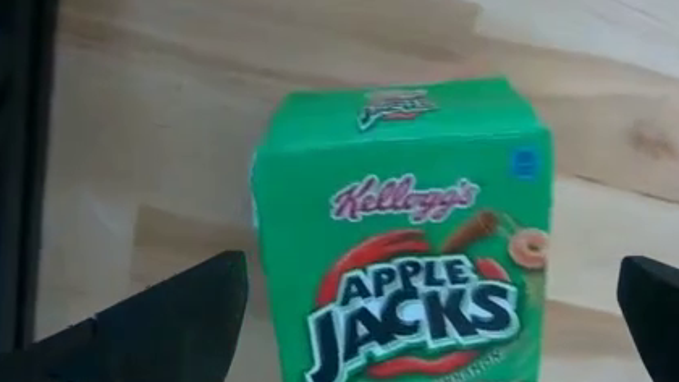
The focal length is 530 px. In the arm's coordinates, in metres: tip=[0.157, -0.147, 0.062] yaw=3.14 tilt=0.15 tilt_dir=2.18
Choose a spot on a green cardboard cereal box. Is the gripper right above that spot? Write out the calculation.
Green cardboard cereal box: pixel (403, 178)
Where the gripper would land: (420, 217)
Offset right in the picture ≈ -0.004 m
Offset up in the picture ≈ 0.010 m
Picture right, in the arm's axes = (cos(yaw), sin(yaw)) = (cos(3.14), sin(3.14)) = (-1.000, 0.002)
Picture up, in the arm's axes = (-sin(yaw), cos(yaw)) = (-0.002, -1.000)
Move = offset right × picture right + offset up × picture up = -0.004 × (-1.000, 0.002) + 0.010 × (-0.002, -1.000) = (0.004, -0.010) m
Target = tip + move = (0.157, -0.147) + (0.004, -0.010) = (0.161, -0.157) m
Distance to move = √(0.004² + (-0.010)²) = 0.011 m
Lined up (within 0.02 m)? 0.011 < 0.02, so yes
